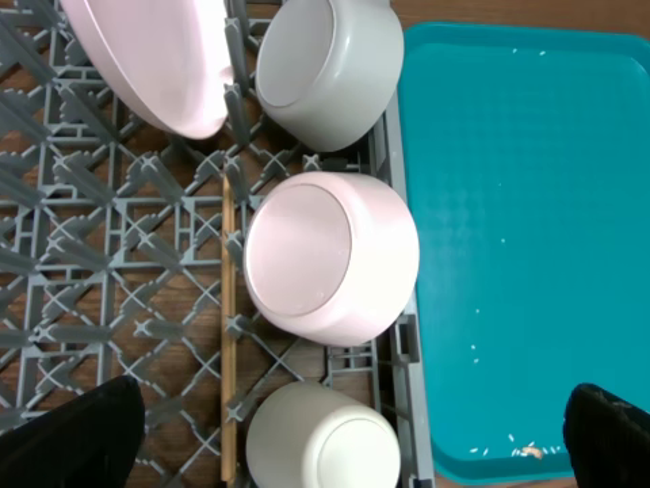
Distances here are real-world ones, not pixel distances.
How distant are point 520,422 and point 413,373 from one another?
0.527ft

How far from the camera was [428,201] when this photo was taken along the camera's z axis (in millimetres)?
389

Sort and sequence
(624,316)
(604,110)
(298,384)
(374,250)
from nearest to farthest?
(374,250), (298,384), (624,316), (604,110)

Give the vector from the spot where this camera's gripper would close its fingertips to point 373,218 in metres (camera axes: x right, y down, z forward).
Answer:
(0.022, -0.048, 0.155)

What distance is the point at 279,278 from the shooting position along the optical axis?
0.882ft

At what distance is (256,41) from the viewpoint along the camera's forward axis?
1.296 ft

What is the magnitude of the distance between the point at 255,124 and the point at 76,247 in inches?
6.58

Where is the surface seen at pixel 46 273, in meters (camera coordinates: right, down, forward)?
(-0.208, 0.022, 0.344)

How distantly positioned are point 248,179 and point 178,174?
58mm

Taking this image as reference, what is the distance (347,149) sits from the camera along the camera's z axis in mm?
375

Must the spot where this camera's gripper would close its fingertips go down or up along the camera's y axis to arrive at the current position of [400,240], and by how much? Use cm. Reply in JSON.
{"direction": "up", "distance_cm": 3.6}

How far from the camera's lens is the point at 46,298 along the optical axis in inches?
13.41

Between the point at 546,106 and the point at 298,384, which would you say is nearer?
the point at 298,384

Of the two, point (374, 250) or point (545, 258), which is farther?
point (545, 258)

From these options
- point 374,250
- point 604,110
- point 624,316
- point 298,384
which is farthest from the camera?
point 604,110

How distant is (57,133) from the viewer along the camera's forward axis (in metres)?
0.369

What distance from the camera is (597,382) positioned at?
1.200 ft

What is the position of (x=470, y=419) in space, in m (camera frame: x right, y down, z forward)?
(0.120, 0.144, 0.352)

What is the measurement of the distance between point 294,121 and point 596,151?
0.310m

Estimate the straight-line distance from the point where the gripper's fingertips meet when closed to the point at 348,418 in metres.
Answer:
0.144

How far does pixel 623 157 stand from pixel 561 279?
0.488 ft

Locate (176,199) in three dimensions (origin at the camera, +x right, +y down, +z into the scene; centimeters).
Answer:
(-11.6, -3.5, 35.5)

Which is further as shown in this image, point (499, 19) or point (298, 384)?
point (499, 19)

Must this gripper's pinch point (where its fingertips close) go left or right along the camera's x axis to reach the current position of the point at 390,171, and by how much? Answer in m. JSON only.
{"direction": "right", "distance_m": 0.038}

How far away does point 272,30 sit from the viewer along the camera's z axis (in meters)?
0.319

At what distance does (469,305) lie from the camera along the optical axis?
37.2 centimetres

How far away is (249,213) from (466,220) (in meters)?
0.190
